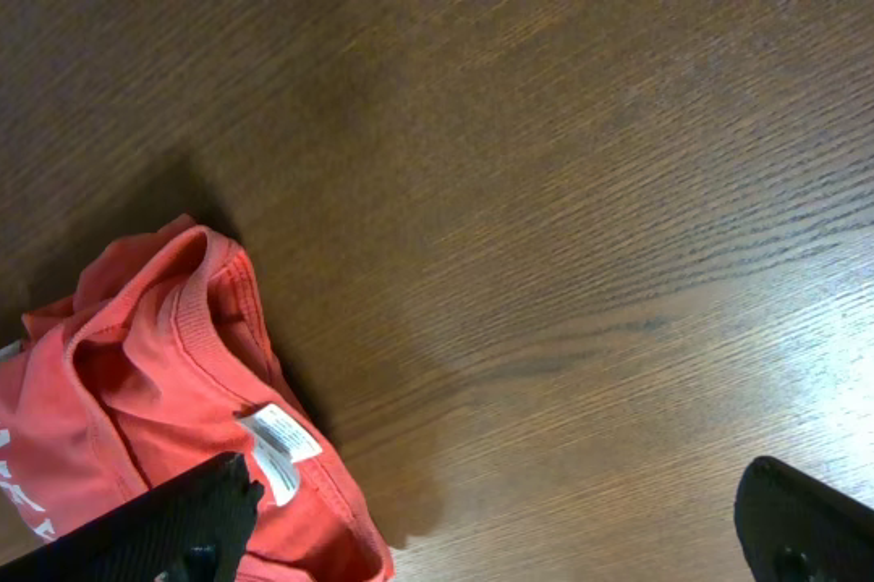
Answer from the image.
do i go right to grab the fabric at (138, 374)?
No.
What is the depth value of the fabric? In centimetres, please. Roughly is fine. Leave out the unit.
21
